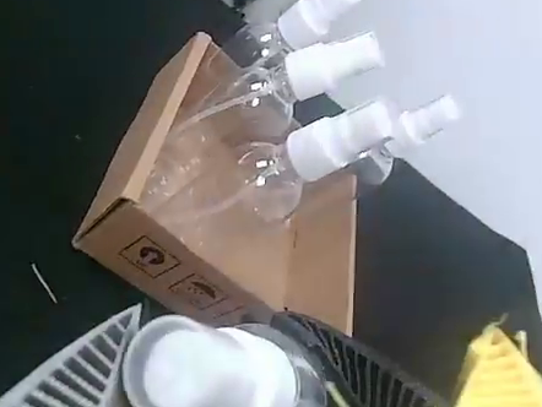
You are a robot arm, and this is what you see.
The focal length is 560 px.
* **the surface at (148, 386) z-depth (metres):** 0.10
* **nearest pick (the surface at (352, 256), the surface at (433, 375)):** surface at (352, 256)
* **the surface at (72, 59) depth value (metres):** 0.33
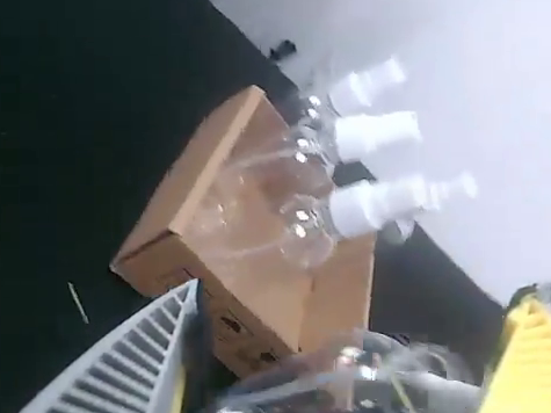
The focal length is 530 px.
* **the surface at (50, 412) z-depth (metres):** 0.08
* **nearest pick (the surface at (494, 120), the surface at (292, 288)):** surface at (292, 288)
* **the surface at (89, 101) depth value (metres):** 0.31
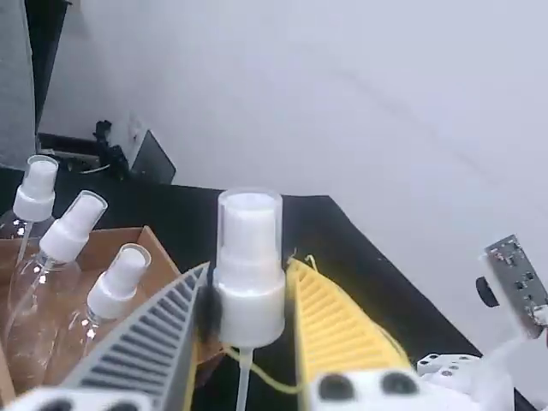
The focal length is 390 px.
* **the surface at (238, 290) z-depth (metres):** 0.12
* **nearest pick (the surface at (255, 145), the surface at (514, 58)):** surface at (514, 58)
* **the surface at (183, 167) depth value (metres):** 1.24
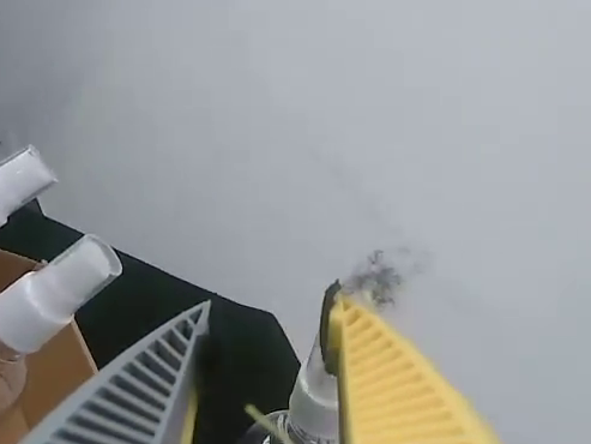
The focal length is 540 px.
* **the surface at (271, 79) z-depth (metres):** 0.94
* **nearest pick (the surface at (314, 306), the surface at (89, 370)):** surface at (89, 370)
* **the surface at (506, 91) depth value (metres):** 0.74
